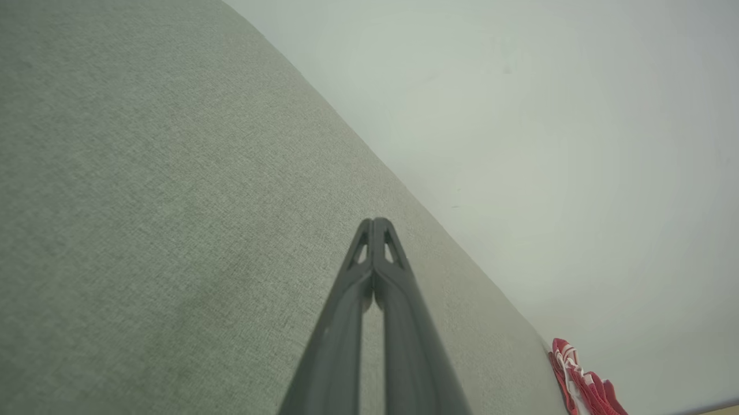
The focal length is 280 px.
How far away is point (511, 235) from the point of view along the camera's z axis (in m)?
0.696

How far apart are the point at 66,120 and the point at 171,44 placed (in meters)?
0.160

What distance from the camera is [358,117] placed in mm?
592

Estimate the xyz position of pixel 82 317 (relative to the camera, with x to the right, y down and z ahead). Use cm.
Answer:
(-12.7, 4.3, 11.5)

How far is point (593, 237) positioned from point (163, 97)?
2.830 feet

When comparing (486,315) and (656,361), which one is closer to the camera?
(486,315)

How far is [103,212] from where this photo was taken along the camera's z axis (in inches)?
5.55

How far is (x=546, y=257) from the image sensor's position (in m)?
0.717

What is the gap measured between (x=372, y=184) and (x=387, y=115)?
0.257m

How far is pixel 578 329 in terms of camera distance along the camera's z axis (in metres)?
0.832

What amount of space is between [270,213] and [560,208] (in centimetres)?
67.5

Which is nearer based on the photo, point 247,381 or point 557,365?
point 247,381

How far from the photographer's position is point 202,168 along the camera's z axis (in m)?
0.202

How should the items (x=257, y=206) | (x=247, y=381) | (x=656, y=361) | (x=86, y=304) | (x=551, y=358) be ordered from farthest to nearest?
(x=656, y=361) > (x=551, y=358) > (x=257, y=206) > (x=247, y=381) > (x=86, y=304)

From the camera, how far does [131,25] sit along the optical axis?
239 millimetres

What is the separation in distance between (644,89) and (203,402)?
2.606 feet

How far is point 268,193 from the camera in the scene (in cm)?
23.3

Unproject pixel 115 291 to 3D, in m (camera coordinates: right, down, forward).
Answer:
(-0.123, 0.035, 0.129)

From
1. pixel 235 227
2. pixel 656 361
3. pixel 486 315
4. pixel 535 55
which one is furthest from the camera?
pixel 656 361

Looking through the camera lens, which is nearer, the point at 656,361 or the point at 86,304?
the point at 86,304

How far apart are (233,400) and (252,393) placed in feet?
0.034

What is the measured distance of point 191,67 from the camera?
10.32 inches

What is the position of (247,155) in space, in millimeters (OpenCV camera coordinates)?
(-108, -56, 243)
